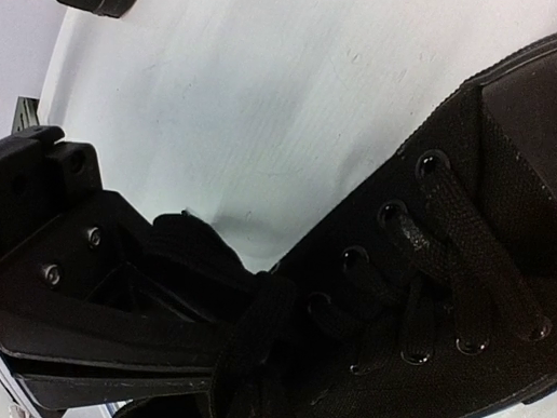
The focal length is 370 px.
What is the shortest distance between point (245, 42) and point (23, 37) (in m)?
0.486

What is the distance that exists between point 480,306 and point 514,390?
0.031 meters

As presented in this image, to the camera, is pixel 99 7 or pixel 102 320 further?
pixel 99 7

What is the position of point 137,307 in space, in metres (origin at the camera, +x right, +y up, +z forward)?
(-0.051, -0.036, 0.127)

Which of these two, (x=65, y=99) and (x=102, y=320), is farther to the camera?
(x=65, y=99)

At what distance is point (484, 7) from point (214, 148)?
154 millimetres

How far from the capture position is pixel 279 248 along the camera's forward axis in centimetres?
17.5

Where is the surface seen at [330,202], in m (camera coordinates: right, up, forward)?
(0.022, 0.003, 0.156)

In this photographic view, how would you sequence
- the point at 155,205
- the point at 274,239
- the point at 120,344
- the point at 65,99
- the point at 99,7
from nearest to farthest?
1. the point at 120,344
2. the point at 274,239
3. the point at 155,205
4. the point at 99,7
5. the point at 65,99

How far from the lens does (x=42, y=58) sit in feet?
1.589

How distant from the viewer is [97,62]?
333 millimetres

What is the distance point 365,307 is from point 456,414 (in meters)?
0.045

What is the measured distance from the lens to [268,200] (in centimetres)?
18.0

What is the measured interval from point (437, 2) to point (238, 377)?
0.146m

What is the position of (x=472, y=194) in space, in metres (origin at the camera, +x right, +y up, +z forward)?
(0.044, 0.003, 0.077)

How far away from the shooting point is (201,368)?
9.0cm

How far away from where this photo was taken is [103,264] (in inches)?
4.40

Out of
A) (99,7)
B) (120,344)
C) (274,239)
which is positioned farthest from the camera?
(99,7)

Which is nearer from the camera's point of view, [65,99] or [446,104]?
[446,104]

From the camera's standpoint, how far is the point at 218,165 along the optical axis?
20.4cm

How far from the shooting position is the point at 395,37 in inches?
5.28

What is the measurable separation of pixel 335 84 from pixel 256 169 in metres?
0.058

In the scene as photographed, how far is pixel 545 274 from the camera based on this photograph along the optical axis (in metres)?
0.067
